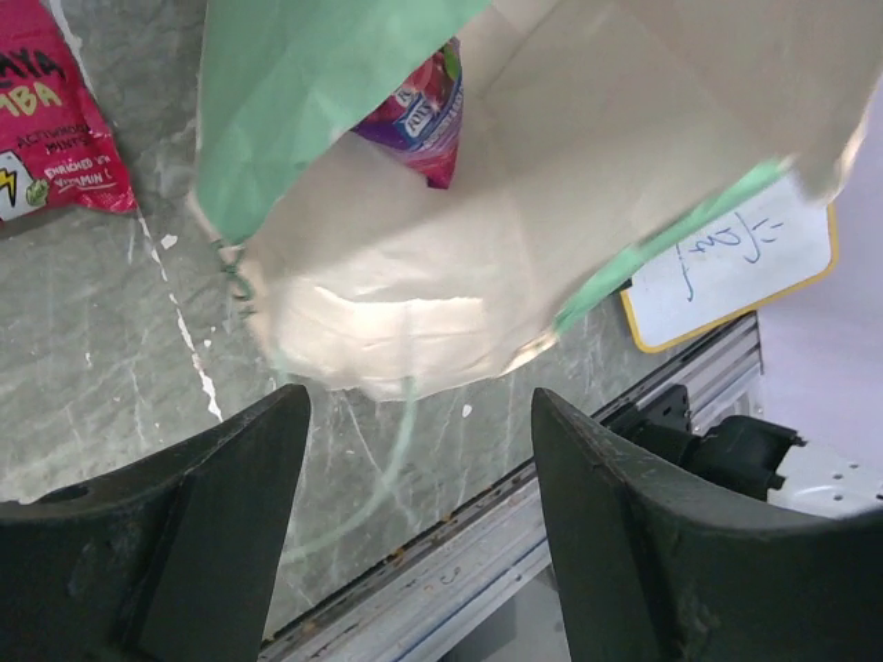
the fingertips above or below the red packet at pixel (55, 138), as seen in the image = Below.
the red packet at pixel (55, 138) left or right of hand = Left.
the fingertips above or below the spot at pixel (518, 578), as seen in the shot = Above.
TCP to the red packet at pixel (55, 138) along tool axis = 14.3 cm.
